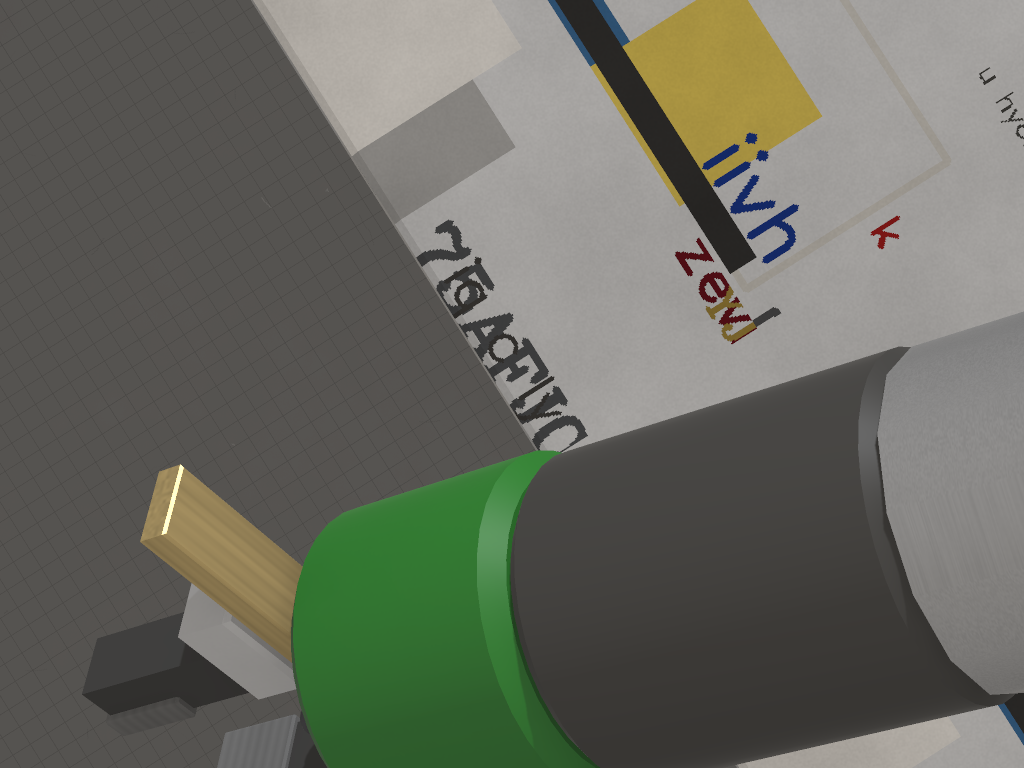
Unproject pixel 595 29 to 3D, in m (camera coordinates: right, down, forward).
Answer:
(0.022, -0.092, 0.679)

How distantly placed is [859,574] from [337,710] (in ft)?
0.334

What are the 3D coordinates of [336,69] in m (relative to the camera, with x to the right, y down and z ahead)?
(-0.046, -0.082, 0.679)

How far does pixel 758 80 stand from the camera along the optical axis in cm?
67.9

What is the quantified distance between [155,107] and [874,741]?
1014 mm

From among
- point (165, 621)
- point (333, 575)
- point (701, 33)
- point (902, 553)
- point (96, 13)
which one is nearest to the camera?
point (902, 553)

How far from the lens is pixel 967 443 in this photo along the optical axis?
1.281 feet

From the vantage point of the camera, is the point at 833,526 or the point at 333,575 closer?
the point at 833,526

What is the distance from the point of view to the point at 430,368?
159.3 centimetres

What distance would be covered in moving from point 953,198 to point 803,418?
0.918 ft

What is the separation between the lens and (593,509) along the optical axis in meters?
0.428

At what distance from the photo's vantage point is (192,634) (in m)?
0.462

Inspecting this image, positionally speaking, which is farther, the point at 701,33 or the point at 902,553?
the point at 701,33

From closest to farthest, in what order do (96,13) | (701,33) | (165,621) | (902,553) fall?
(902,553)
(165,621)
(701,33)
(96,13)

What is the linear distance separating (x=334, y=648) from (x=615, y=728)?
0.053m

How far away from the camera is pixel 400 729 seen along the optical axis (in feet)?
1.457

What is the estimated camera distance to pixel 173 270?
159.6cm

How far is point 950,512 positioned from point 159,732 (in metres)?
1.240

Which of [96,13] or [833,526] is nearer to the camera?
[833,526]

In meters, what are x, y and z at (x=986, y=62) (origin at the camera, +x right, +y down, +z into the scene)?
(0.124, -0.084, 0.679)

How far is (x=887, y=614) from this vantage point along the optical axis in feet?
1.304

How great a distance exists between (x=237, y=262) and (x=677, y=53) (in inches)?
37.04

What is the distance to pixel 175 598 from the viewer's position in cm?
158.7
